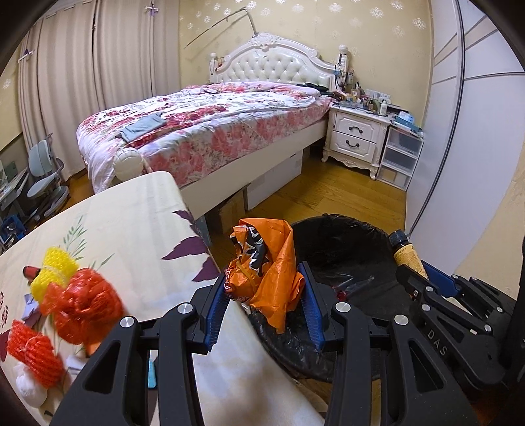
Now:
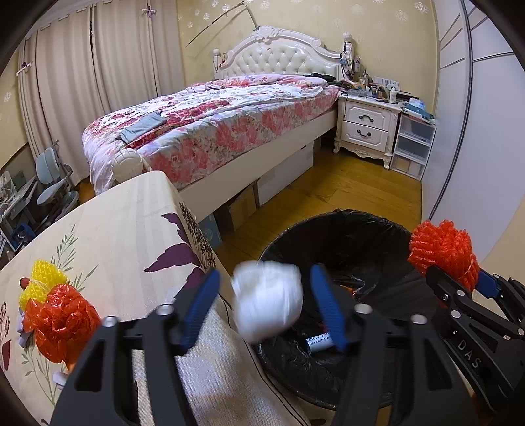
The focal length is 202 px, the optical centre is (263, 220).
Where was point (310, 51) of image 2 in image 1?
[306, 61]
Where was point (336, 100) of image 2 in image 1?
[328, 111]
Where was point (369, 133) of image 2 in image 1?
[358, 144]
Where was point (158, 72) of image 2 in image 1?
[155, 72]
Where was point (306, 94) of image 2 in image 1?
[299, 104]
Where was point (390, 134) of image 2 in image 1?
[378, 145]
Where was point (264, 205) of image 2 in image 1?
[253, 209]
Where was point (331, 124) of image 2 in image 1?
[321, 134]
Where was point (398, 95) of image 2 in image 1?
[388, 108]
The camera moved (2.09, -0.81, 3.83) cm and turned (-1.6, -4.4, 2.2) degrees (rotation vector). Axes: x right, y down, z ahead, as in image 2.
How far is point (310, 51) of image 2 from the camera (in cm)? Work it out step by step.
In image 1: (306, 61)
Lens distortion: too large to triangulate
Depth ≈ 146.1 cm
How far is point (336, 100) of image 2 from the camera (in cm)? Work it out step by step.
In image 1: (328, 111)
Lens distortion: too large to triangulate
Depth ≈ 136.3 cm
